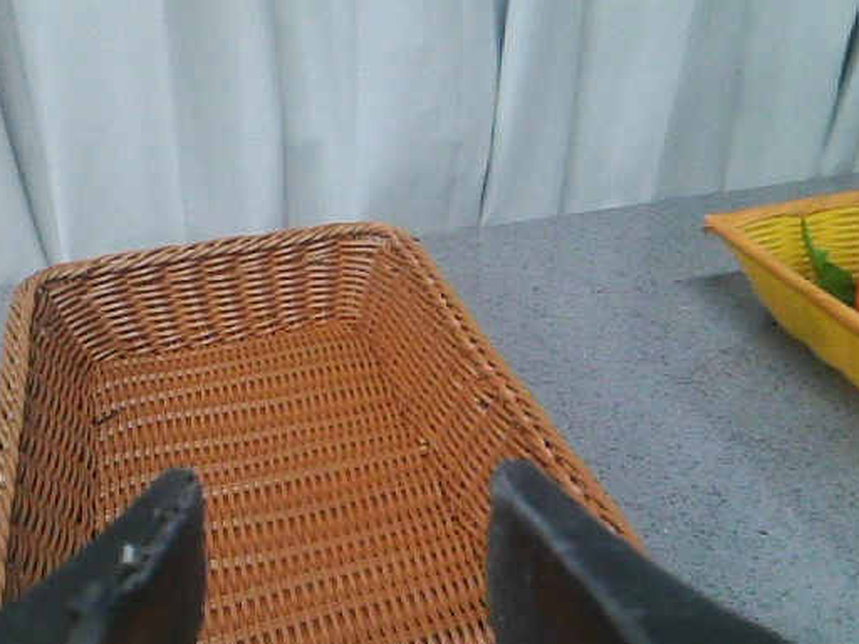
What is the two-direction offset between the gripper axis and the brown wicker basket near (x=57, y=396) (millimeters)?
146 millimeters to the left / 115 millimeters down.
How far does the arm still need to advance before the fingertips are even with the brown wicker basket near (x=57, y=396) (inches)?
About 11.8 inches.
